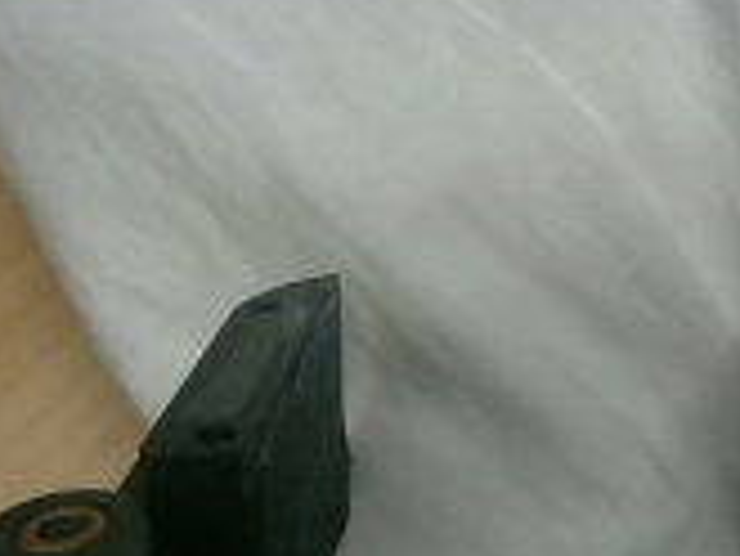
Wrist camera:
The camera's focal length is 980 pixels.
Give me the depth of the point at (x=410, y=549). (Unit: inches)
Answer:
~4.2in
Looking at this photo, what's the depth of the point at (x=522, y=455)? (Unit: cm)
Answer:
~11.0cm
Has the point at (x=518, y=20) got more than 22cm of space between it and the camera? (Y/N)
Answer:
N
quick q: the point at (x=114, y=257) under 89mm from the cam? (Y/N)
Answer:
N
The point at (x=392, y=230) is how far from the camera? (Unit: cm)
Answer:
~12.5cm
